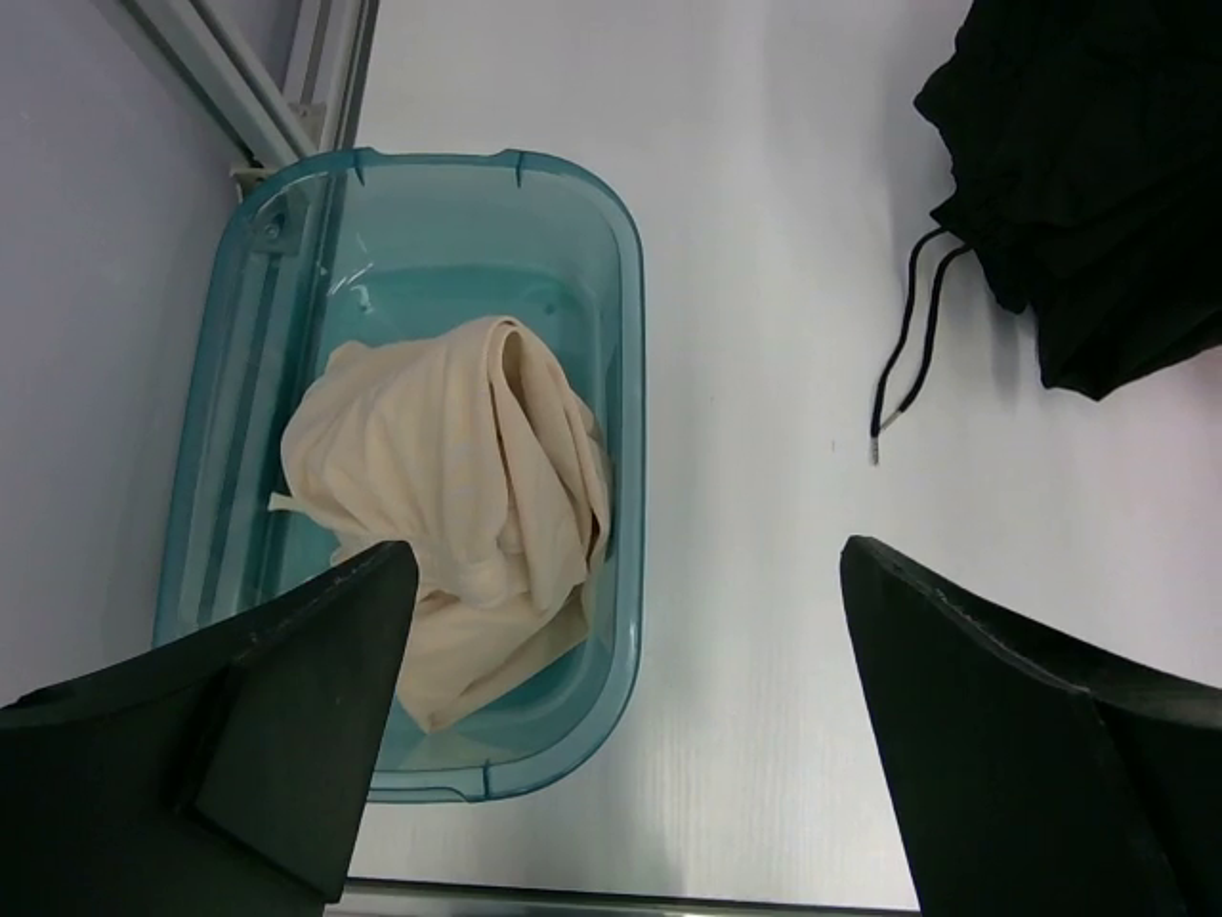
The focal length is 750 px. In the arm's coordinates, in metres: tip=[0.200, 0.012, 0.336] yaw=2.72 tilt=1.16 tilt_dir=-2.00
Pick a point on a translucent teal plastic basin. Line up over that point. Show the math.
Translucent teal plastic basin: at (367, 247)
Going straight down, the gripper lands at: (625, 634)
Offset right in the picture ≈ -0.182 m
Offset up in the picture ≈ 0.268 m
Picture right, in the arm's axes = (cos(yaw), sin(yaw)) = (cos(2.72), sin(2.72)) = (-0.912, 0.409)
Picture up, in the arm's axes = (-sin(yaw), cos(yaw)) = (-0.409, -0.912)
Move = offset right · picture right + offset up · picture up = -0.182 · (-0.912, 0.409) + 0.268 · (-0.409, -0.912) = (0.056, -0.319) m
Target = tip + move = (0.200, 0.012) + (0.056, -0.319) = (0.256, -0.307) m
Length of the move = √(0.056² + (-0.319)²) = 0.324 m
Lined up before the move (within 0.02 m)? 0.324 ≥ 0.02, so no
